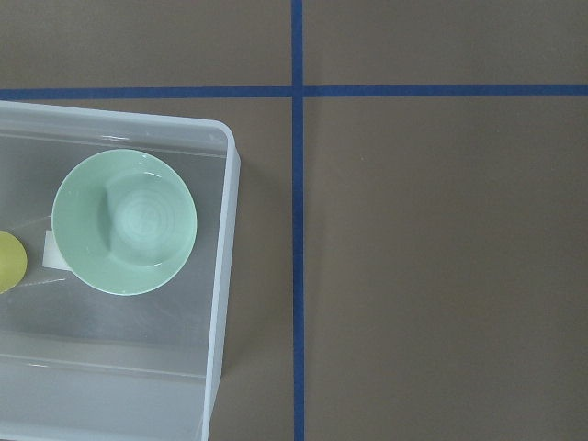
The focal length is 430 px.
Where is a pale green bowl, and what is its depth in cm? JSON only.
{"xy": [125, 222], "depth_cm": 39.0}
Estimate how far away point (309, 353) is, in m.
0.40
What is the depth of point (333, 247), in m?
0.39
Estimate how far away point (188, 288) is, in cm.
39.5
